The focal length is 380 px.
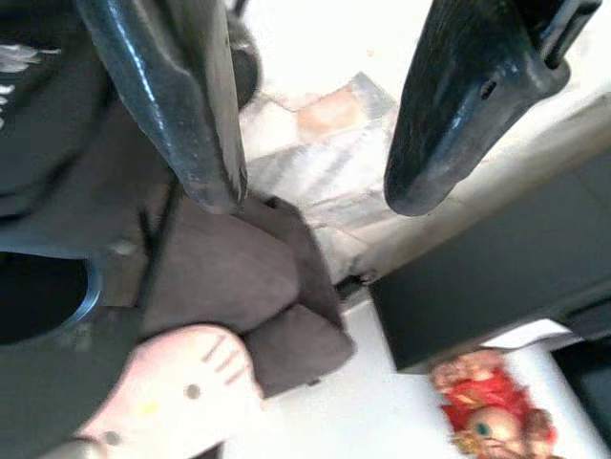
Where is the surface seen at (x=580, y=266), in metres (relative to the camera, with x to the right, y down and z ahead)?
(0.665, 0.081, 0.923)

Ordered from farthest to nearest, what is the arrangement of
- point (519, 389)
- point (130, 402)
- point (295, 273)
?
point (519, 389)
point (295, 273)
point (130, 402)

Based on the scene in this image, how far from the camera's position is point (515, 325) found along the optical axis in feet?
3.308

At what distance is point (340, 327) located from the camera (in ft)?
3.207

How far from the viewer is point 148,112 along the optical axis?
60 millimetres

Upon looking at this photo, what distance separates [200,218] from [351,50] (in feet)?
1.635

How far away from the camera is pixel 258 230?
930mm

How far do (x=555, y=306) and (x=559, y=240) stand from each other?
6.65 inches

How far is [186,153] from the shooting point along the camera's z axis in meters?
0.069

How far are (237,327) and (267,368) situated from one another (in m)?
0.131

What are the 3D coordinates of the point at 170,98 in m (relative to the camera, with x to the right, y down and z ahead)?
(-0.021, -0.021, 0.058)

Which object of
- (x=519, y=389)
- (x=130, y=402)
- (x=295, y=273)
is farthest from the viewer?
(x=519, y=389)

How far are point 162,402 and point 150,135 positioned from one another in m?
0.873

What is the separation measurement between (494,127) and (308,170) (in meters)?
1.065

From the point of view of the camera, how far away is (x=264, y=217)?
1015 mm

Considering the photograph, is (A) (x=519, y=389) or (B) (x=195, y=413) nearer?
(B) (x=195, y=413)

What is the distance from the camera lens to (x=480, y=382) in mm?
1158

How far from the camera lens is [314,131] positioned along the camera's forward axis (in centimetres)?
100.5

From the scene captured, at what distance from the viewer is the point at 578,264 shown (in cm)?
92.9

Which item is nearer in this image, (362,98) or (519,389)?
(362,98)

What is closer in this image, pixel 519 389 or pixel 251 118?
pixel 251 118

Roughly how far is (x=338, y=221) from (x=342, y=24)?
67.3 cm

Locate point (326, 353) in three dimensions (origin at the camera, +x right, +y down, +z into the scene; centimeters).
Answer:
(4.8, 29.0, 92.5)
